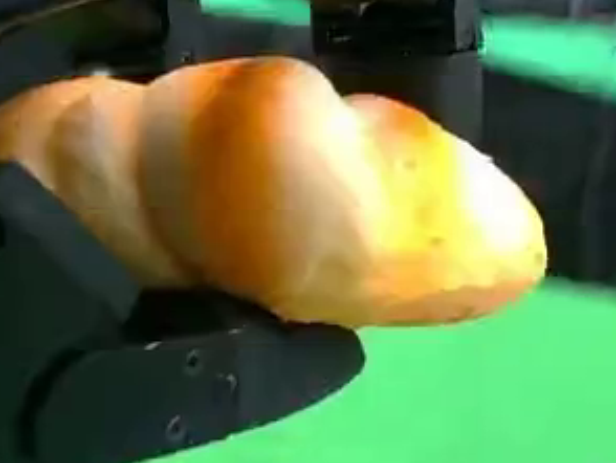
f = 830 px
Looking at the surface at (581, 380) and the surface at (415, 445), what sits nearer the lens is the surface at (415, 445).
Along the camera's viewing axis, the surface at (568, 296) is 42.6 cm out.
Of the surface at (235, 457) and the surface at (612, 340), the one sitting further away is the surface at (612, 340).
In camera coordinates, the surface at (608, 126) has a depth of 77.7 cm.
